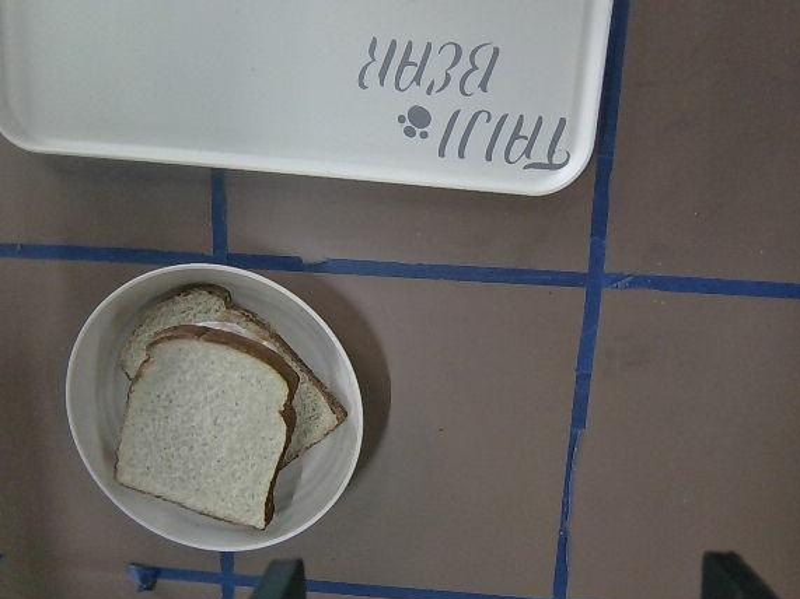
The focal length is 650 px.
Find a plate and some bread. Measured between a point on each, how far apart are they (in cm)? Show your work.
Plate: pixel (313, 482), depth ~ 45.3 cm
Bread: pixel (210, 413), depth ~ 41.8 cm
Difference across the image ~ 7.8 cm
Depth difference = 45.3 - 41.8 = 3.5 cm
Distance = sqrt(difference across the image**2 + depth difference**2) = sqrt(7.8**2 + 3.5**2) = 8.5 cm
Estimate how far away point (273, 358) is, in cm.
40.6
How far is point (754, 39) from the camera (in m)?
0.381
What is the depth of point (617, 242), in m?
0.413
